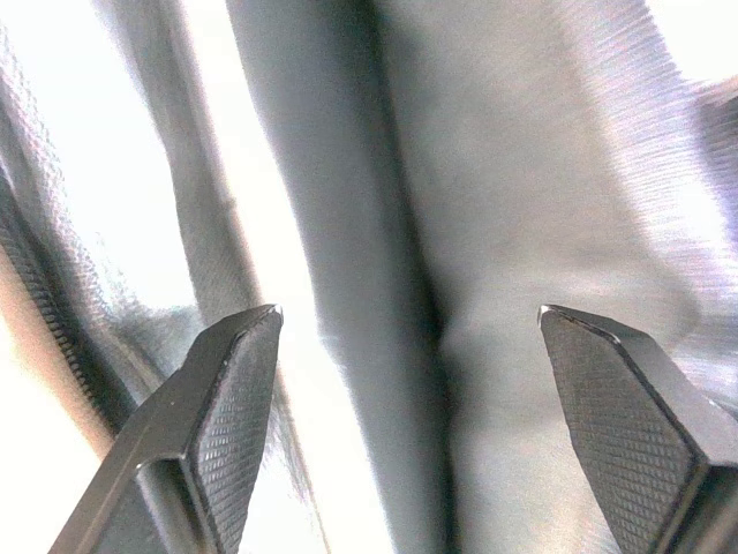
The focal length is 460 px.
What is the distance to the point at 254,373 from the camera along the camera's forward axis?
85 mm

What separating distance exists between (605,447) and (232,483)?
2.53 inches

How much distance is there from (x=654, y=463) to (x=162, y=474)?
7.0cm

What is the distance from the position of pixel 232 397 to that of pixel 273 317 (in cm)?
2.7

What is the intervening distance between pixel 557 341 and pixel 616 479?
0.032 m

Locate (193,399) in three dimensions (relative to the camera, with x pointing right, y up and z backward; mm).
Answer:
(-26, -18, -67)

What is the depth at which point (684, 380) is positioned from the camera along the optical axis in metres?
0.069

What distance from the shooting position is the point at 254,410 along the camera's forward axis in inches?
3.31

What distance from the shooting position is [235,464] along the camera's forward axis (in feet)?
0.241

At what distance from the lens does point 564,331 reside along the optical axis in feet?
0.319

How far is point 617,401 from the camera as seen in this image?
7.6 centimetres

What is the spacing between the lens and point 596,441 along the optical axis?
0.272ft

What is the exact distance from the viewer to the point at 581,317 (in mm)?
92

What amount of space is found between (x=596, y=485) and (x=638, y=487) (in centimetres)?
1.4

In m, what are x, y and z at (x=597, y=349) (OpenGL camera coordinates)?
(0.042, -0.013, -0.083)

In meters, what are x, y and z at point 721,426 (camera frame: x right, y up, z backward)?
(0.049, -0.021, -0.062)

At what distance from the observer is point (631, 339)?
0.078 metres
